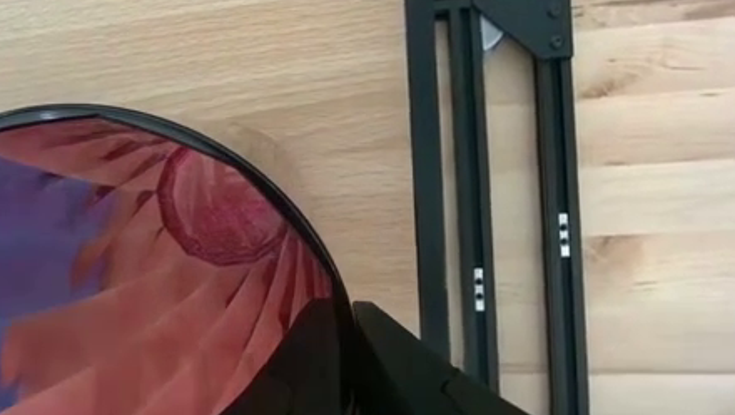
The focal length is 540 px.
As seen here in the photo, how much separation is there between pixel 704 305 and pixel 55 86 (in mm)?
415

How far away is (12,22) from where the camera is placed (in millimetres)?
264

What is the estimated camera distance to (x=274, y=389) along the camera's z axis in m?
0.07

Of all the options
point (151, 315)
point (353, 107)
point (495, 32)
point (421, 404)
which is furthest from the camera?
point (495, 32)

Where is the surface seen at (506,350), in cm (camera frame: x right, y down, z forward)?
(9.4, 9.8, 38.3)

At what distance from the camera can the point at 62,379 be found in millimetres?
134

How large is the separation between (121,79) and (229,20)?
61mm

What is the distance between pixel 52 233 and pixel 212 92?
131 mm

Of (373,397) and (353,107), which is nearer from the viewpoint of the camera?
(373,397)

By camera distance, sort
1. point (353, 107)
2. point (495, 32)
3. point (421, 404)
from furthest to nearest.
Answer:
point (495, 32), point (353, 107), point (421, 404)

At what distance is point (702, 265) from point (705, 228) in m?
0.02

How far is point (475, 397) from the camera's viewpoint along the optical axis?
0.07 meters

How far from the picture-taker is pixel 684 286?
1.257 ft

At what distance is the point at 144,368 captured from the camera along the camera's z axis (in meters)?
0.14

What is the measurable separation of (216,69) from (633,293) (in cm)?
30.5

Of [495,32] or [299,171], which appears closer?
[299,171]

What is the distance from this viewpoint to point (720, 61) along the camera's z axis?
0.39 meters

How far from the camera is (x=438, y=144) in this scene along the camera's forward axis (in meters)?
0.22

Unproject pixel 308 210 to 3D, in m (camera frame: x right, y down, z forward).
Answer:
(-0.028, 0.001, 0.248)

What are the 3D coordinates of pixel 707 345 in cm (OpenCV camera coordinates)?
(22.1, 9.1, 38.0)

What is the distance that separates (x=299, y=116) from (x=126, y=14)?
10.4cm

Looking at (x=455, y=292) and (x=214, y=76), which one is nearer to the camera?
(x=214, y=76)

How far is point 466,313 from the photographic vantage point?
377mm
